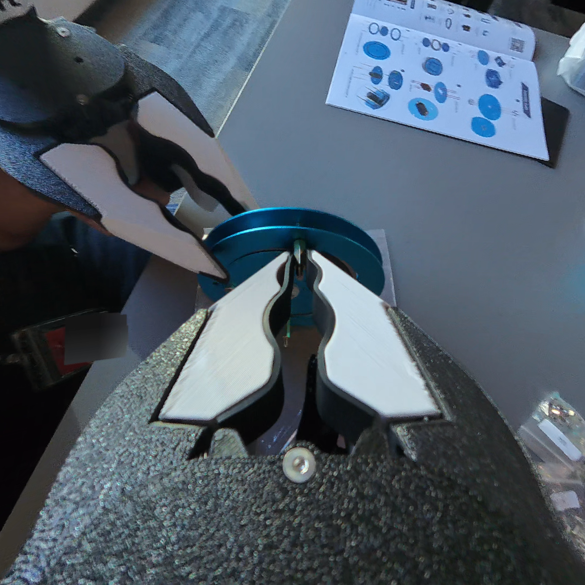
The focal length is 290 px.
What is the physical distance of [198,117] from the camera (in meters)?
0.161

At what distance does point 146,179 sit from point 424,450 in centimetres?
21.0

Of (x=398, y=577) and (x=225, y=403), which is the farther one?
(x=225, y=403)

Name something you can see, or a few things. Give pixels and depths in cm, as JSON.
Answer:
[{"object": "disc", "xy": [334, 236], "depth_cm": 14.2}, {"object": "booklet", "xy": [442, 70], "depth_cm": 38.0}]

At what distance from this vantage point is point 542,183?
0.327 m

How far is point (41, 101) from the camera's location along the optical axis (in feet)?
0.453

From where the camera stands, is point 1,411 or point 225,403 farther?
point 1,411

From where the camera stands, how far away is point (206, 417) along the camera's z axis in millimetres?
65

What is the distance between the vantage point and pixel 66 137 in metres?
0.149

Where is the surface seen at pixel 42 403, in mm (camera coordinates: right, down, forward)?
(-273, 120, 331)

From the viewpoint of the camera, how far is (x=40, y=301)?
34.2 centimetres

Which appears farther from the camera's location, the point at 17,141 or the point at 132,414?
the point at 17,141

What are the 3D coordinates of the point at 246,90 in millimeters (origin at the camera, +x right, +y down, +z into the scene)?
(-55, -247, 340)

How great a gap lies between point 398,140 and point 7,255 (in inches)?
18.17

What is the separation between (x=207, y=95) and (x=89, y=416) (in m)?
1.580

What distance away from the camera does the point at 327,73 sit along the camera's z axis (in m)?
0.363

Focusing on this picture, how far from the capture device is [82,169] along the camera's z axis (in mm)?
139

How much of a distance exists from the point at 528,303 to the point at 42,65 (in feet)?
1.297
